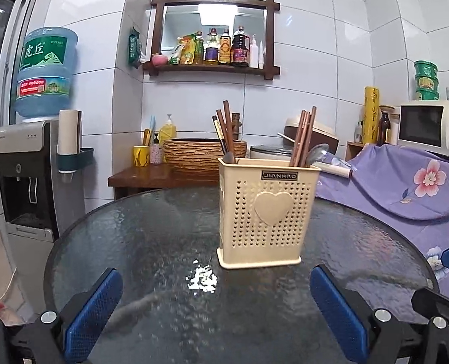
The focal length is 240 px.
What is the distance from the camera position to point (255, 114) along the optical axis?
131.9 centimetres

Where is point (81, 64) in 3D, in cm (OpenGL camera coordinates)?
(-64.3, 55.8, -83.2)

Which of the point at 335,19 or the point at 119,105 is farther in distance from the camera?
the point at 335,19

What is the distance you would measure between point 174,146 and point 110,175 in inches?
12.60

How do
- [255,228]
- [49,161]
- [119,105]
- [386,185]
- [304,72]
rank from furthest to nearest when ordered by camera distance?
[304,72] → [119,105] → [386,185] → [49,161] → [255,228]

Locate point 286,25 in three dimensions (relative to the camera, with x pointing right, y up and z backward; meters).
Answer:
(0.389, 0.988, -1.194)

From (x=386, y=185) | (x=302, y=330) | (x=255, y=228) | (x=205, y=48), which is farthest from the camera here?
(x=205, y=48)

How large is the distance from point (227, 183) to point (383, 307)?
28.1 centimetres

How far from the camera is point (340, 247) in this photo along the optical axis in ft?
1.346

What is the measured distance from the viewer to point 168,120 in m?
1.260

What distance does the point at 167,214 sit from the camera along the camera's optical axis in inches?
21.21

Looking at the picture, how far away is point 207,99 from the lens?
1.288m

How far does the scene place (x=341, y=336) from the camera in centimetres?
6.9

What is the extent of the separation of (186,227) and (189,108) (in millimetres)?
976

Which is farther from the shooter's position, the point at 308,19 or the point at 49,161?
the point at 308,19

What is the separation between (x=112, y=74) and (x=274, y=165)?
0.871m

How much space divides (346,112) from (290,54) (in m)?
0.507

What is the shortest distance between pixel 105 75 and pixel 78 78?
0.484 ft

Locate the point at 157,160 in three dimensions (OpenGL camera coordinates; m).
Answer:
(-0.354, 0.121, -1.205)

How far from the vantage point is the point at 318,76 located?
1273 millimetres

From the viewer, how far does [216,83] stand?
1271 millimetres

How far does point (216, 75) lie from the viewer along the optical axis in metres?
1.260

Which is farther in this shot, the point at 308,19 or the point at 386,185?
the point at 308,19
